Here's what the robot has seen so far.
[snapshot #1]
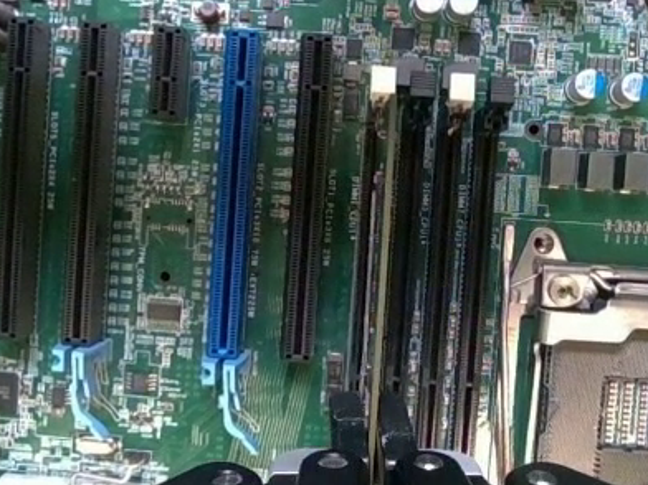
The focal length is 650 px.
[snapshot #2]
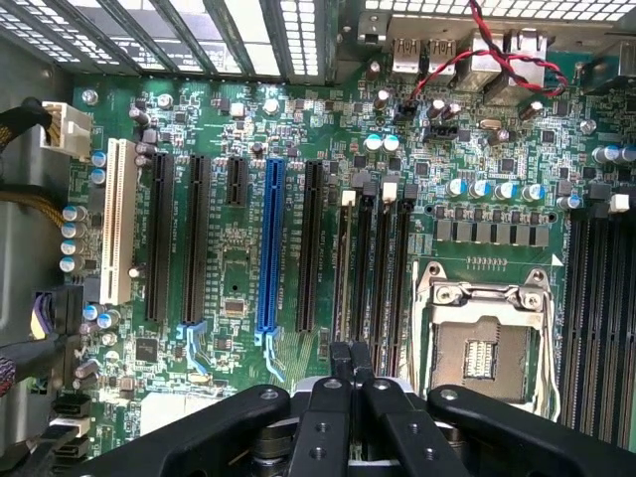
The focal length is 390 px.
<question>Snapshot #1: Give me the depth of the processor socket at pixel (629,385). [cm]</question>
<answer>about 18 cm</answer>
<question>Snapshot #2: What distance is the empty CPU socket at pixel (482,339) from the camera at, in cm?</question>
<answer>about 21 cm</answer>
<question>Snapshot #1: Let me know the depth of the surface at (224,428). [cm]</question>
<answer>about 19 cm</answer>
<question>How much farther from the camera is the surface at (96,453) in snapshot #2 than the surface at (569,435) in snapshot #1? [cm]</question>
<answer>3 cm</answer>
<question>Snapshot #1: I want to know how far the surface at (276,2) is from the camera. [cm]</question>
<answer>about 18 cm</answer>
